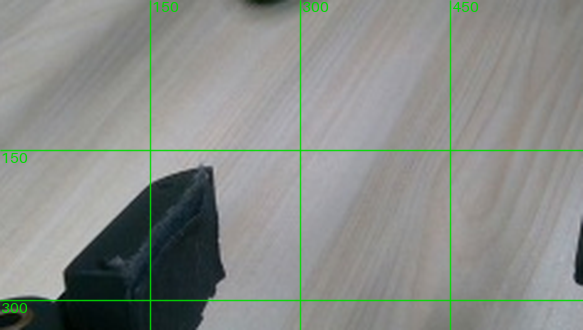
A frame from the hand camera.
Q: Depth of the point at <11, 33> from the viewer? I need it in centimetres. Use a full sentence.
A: The image puts the point at <11, 33> at a depth of 22.8cm.
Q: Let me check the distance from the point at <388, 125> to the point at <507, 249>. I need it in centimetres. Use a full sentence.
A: The segment joining the point at <388, 125> and the point at <507, 249> has a length of 5.6cm.
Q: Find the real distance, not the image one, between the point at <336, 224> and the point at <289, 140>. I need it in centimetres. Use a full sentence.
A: The distance of the point at <336, 224> from the point at <289, 140> is about 3.6cm.
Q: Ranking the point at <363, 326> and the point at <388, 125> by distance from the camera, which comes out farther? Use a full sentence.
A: From the camera's viewpoint, the farther of the point at <363, 326> and the point at <388, 125> is the point at <388, 125>.
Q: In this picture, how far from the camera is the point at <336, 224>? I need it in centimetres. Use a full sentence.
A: The estimated depth of the point at <336, 224> from the camera is 15.9cm.
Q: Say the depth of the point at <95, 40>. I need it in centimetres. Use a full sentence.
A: The point at <95, 40> sits 22.0cm from the camera.
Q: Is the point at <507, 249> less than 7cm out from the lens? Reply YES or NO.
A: NO.
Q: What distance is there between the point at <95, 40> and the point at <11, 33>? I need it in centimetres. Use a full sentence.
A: The point at <11, 33> lies at a distance from the point at <95, 40> of about 3.6cm.
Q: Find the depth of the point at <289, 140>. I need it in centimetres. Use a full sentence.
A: In this image, the depth of the point at <289, 140> is roughly 18.0cm.
